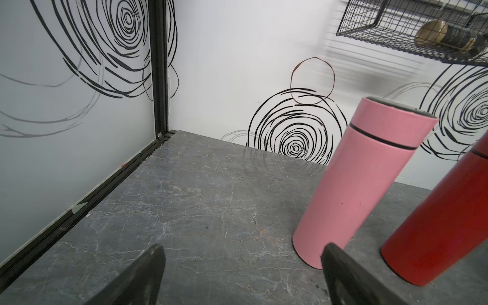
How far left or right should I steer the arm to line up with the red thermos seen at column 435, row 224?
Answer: right 26.0 cm
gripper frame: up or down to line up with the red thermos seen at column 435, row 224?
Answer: down
